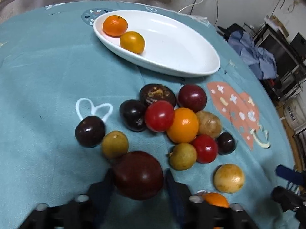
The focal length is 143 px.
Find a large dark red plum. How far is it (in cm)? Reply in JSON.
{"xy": [138, 175], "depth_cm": 10.0}
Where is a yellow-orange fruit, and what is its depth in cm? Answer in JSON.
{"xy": [132, 42], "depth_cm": 17.4}
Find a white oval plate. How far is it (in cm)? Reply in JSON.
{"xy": [185, 57], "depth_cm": 23.8}
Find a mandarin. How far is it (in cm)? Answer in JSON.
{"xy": [115, 25], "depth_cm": 19.1}
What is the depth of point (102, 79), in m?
0.171
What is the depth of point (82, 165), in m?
0.125
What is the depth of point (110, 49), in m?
0.176
